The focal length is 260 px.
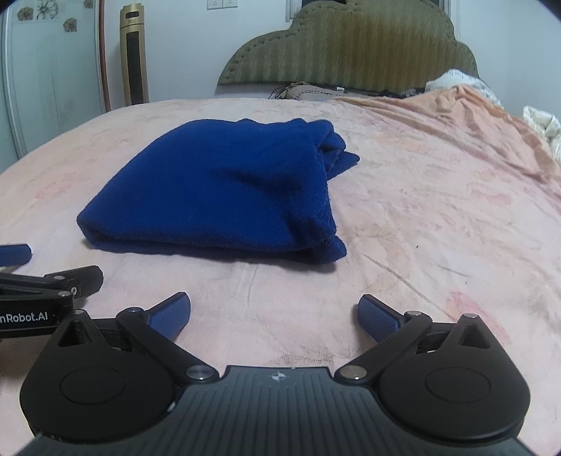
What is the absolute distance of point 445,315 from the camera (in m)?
0.133

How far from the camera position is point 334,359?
11.8 centimetres

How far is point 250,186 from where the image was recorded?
0.648ft

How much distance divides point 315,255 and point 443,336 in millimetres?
99

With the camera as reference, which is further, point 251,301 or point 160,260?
point 160,260

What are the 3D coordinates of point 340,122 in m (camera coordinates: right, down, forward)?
(0.127, -0.228, 0.482)

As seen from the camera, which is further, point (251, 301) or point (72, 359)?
point (251, 301)

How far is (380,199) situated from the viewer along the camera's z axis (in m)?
0.244

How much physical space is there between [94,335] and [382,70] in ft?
5.695

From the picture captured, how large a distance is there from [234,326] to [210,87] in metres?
1.527

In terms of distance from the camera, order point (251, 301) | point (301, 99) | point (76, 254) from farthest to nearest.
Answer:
point (301, 99), point (76, 254), point (251, 301)

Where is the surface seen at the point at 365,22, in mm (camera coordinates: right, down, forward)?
(512, -1230, 1071)

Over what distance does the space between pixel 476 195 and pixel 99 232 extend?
0.411 m

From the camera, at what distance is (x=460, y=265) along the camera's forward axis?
0.165 meters

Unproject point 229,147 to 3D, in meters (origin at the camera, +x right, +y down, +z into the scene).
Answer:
(-0.047, -0.086, 0.245)

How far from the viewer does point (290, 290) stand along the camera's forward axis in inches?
6.14

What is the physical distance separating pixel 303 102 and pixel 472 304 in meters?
0.673

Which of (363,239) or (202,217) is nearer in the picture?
(202,217)

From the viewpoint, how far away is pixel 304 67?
125.1cm

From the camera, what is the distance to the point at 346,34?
1.123m

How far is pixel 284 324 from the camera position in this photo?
5.35 inches

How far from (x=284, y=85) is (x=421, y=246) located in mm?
1434

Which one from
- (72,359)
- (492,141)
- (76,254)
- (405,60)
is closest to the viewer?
(72,359)
